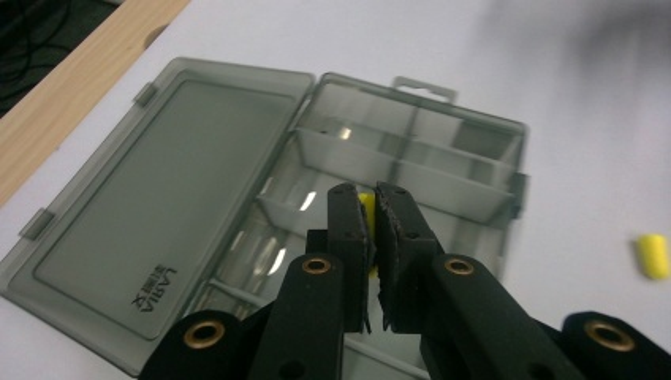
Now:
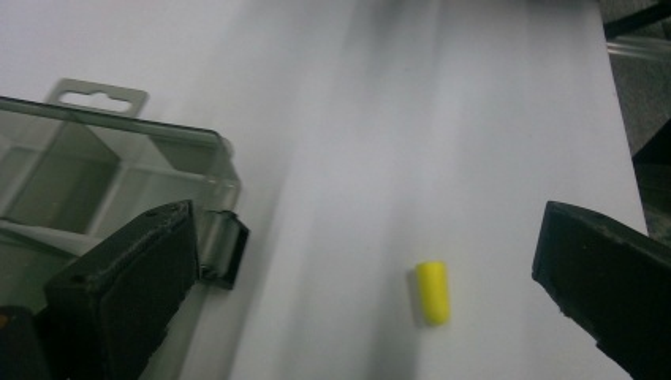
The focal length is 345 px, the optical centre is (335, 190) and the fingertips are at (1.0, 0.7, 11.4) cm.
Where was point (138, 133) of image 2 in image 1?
[458, 118]
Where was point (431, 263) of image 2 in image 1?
[656, 235]
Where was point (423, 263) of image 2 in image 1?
[645, 236]
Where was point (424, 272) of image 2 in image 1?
[648, 243]
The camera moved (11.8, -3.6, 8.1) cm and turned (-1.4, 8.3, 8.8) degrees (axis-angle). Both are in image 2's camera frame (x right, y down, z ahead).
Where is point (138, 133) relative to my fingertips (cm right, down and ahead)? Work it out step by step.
Match in image 1: (458, 118)
Lens distortion: small
Without the rotation = (458, 118) rotated by (1.4, -8.3, -8.8) degrees = (392, 98)
Parallax in x = 392 - 138 = 254 px
Pixels from centre = 392 - 335 = 57 px
Depth = (focal length * move right - pixels from centre * move ahead) / parallax = (345 * 11.8 - 57 * 8.1) / 254 = (4071 - 461.7) / 254 = 3609.3 / 254 = 14.2 cm
Right of the camera = (x - centre x) * depth / focal length = (138 - 335) * 14.2 / 345 = -8.1 cm
Down from the camera = (y - centre y) * depth / focal length = (133 - 190) * 14.2 / 345 = -2.3 cm
Offset = (right, down, depth) - fingertips = (-8.1, -2.3, 14.2) - (1.0, 0.7, 11.4) = (-9.1, -3.0, 2.8) cm
Would the fingertips close on that exact spot? no
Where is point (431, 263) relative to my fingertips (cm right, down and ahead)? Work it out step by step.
Match in image 1: (656, 235)
Lens distortion: small
Without the rotation = (656, 235) rotated by (1.4, -8.3, -8.8) degrees = (575, 181)
Parallax in x = 575 - 431 = 144 px
Pixels from centre = 575 - 335 = 240 px
Depth = (focal length * move right - pixels from centre * move ahead) / parallax = (345 * 11.8 - 240 * 8.1) / 144 = (4071 - 1944) / 144 = 2127 / 144 = 14.8 cm
Right of the camera = (x - centre x) * depth / focal length = (431 - 335) * 14.8 / 345 = 4.1 cm
Down from the camera = (y - centre y) * depth / focal length = (263 - 190) * 14.8 / 345 = 3.1 cm
Offset = (right, down, depth) - fingertips = (4.1, 3.1, 14.8) - (1.0, 0.7, 11.4) = (3.1, 2.4, 3.4) cm
Would the fingertips close on that exact spot? no
